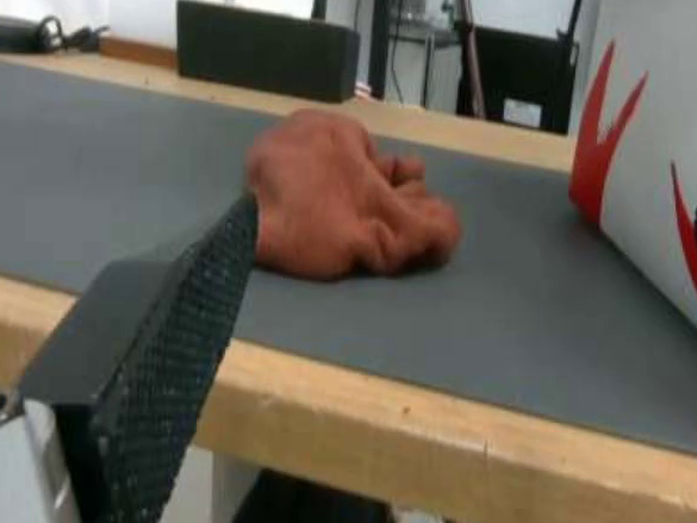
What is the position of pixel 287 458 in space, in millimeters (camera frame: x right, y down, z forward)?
(-20, 50, 208)

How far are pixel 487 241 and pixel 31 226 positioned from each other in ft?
0.802

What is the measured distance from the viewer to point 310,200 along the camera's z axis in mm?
290

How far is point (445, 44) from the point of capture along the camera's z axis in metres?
2.220

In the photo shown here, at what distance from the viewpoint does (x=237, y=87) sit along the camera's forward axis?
0.804m

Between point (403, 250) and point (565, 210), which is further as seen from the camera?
point (565, 210)

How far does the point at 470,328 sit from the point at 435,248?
4.9 cm

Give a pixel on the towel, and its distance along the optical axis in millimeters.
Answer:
(349, 201), 295 millimeters

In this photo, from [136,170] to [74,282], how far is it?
0.525 feet

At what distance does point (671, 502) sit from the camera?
0.173m

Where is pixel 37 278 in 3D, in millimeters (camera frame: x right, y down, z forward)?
(-123, 4, 253)

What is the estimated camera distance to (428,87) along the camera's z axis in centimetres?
199.2

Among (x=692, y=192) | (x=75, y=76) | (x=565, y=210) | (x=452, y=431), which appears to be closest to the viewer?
(x=452, y=431)

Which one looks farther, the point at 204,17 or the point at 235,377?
the point at 204,17

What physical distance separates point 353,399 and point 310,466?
2.2 cm

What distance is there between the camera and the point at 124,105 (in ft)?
1.945

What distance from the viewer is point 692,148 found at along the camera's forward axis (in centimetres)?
25.7

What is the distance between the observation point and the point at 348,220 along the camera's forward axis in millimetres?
286
